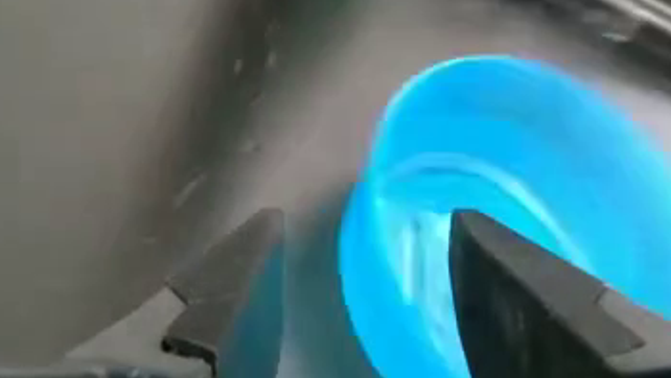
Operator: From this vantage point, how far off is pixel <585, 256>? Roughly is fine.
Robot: Relative to the camera, pixel <585, 256> sits at a depth of 24 cm.
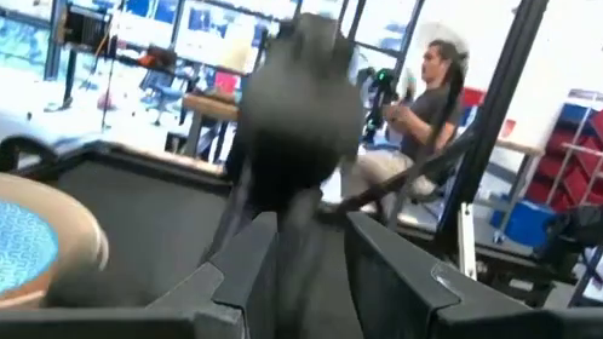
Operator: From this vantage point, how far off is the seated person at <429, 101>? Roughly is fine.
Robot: Relative to the camera, the seated person at <429, 101> sits at a depth of 220 cm.
